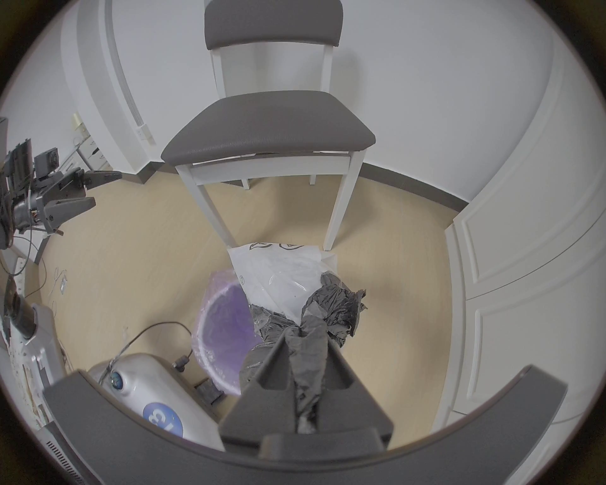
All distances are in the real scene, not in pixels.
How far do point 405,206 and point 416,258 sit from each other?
29.1 cm

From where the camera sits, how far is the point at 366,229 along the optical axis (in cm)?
66.9

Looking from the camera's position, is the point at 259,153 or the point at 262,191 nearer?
the point at 259,153

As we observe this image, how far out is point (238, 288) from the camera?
308 mm

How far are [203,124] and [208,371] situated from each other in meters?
0.48

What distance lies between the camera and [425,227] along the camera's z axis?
69.0 centimetres

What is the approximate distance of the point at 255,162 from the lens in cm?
27.0

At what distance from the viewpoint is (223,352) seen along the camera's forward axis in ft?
0.89

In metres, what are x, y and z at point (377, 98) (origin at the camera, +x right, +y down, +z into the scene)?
(0.303, -0.582, 0.492)

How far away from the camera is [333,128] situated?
23.8cm

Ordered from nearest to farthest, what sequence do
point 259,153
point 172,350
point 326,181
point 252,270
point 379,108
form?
1. point 252,270
2. point 259,153
3. point 172,350
4. point 379,108
5. point 326,181

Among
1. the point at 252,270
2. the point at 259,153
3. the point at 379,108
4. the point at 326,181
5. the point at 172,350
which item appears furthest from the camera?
the point at 326,181

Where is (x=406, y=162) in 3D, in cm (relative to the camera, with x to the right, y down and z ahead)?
(51.5, -39.9, 67.8)

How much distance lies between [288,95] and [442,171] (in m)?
0.80

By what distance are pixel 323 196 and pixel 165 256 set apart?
0.77 m

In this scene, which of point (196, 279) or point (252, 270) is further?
point (196, 279)

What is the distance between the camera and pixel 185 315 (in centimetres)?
47.4

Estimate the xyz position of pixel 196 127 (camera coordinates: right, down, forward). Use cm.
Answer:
(-22.0, -23.8, 25.7)

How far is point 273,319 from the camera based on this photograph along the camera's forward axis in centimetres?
9.2

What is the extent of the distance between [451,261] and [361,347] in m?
0.56

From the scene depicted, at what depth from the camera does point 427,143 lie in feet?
1.82

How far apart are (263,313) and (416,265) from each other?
706 mm
